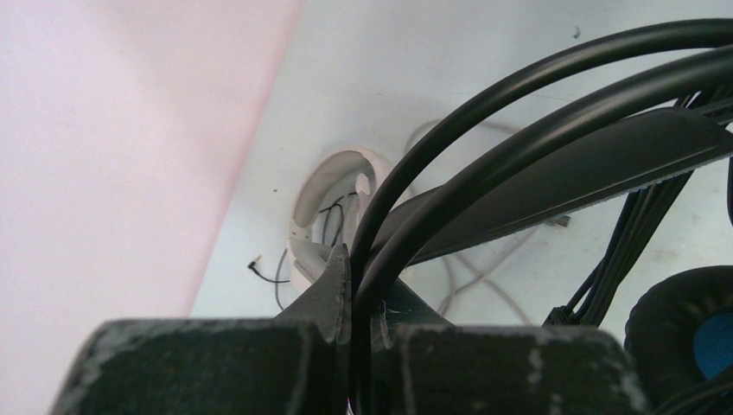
**What's the range from the camera to the spot at (43, 28) in centimetres? Just the number.**
41.8

**Guess how far the spot at (481, 141) is from the lens. Answer in centimetres. Just the number.**
42.0

**Find the distance between the spot at (557, 296) and the spot at (481, 141). Answer in centimetres. Just the number.**
18.1

**Along the viewing direction, how far away is the spot at (557, 296) in centimetres? Just the number.**
35.6

**Based on this photo, what's the distance between the spot at (225, 104) and the spot at (43, 28) in centimetres? Just the number.**
23.4

**Determine whether the spot at (225, 104) is located at a distance greater than 130 cm from the camera.**
Nope.

**Of the spot at (247, 107) and the spot at (320, 305), which has the smaller depth?**
spot at (320, 305)

**What's the depth to the spot at (1, 296) in centimetres? Just the number.**
48.3

